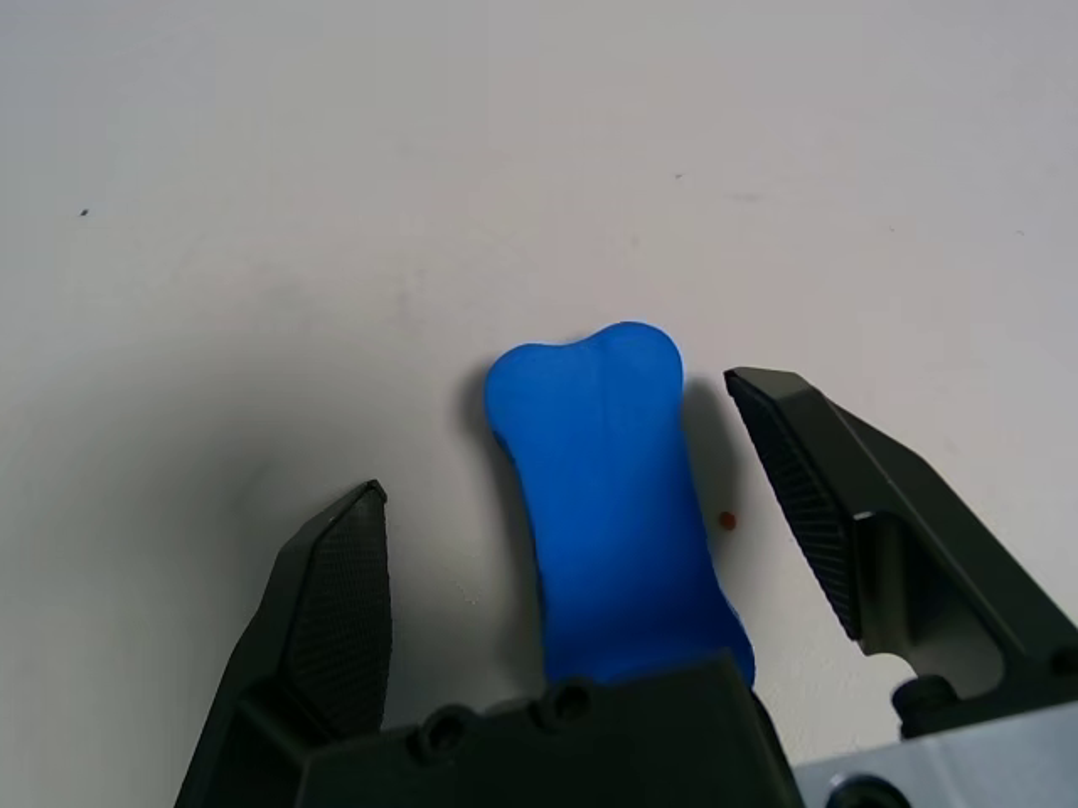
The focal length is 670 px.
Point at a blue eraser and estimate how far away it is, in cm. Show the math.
Location: (585, 413)
Edge pixels: (534, 538), (696, 501)
Apparent span = sqrt((696 - 534)^2 + (538 - 501)^2) = 166 px
Physical span ≈ 3.5 cm
Depth = focal length * physical span / apparent span = 670 * 3.5 / 166 = 14.1 cm
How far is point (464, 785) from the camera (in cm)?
6.3
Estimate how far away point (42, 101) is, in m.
0.171
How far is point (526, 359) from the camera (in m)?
0.137
